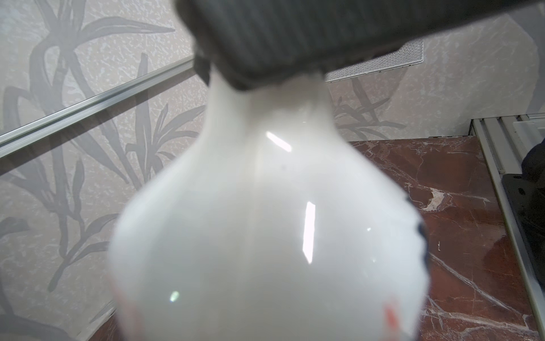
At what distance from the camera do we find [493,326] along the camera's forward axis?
239 mm

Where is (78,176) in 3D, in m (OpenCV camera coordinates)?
(-0.447, 0.016, 0.441)

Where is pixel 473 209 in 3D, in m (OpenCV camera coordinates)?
(0.368, 0.069, 0.349)

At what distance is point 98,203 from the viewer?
473 mm

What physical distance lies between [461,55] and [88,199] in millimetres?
943

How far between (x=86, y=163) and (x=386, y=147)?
0.781 m

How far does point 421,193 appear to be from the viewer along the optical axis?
409mm

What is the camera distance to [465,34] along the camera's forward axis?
0.431 m

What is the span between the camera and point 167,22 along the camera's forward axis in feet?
1.934

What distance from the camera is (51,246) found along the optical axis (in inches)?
16.15

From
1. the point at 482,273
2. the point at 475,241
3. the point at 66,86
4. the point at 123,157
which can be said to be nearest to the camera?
the point at 482,273

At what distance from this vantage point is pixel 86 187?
45.3 centimetres

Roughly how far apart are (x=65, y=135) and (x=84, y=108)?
0.072m

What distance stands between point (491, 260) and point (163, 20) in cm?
90.9

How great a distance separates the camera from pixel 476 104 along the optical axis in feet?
1.604

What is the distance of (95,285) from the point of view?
468mm

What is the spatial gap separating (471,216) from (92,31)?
881 millimetres

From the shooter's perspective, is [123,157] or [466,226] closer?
[466,226]

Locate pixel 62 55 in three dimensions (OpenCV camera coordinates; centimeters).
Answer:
(-45.7, -23.2, 41.7)

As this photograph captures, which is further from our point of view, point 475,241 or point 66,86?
point 66,86

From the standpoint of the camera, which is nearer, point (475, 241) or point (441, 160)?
point (475, 241)

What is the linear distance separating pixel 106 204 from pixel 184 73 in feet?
1.417

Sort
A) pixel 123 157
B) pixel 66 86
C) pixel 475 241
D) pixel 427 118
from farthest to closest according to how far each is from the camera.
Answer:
pixel 427 118 → pixel 123 157 → pixel 66 86 → pixel 475 241
